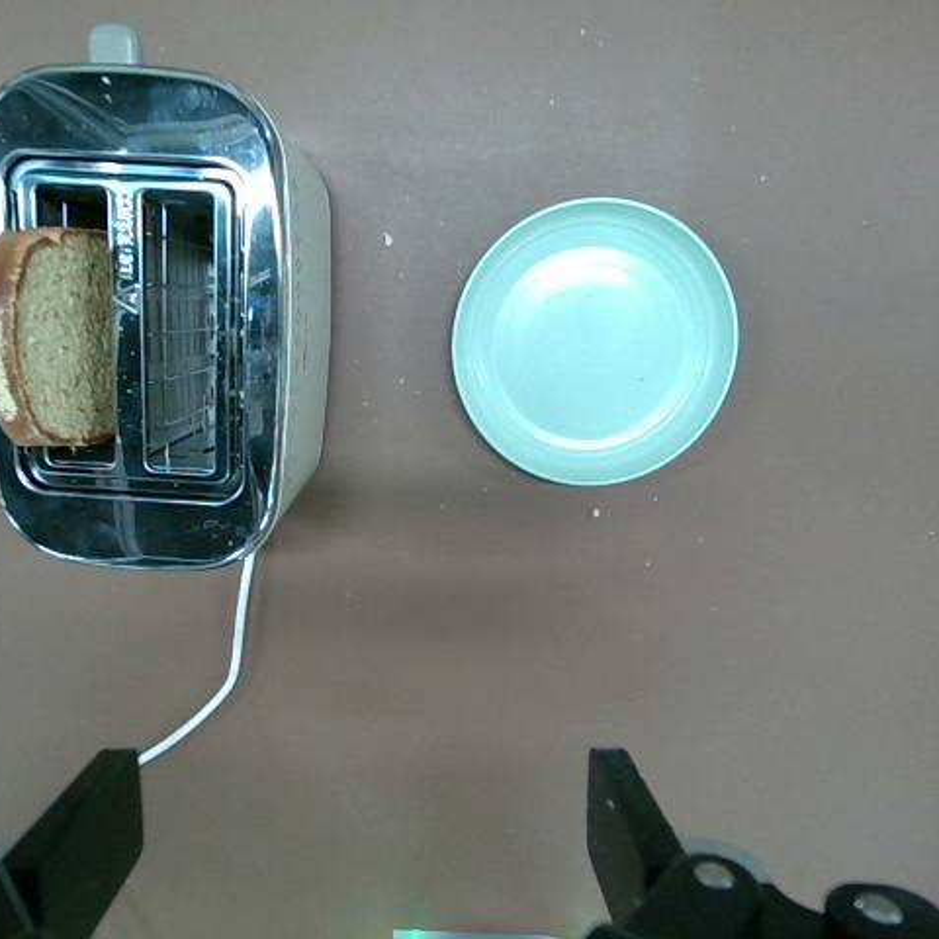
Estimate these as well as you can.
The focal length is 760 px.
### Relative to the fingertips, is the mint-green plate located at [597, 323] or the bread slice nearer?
The bread slice

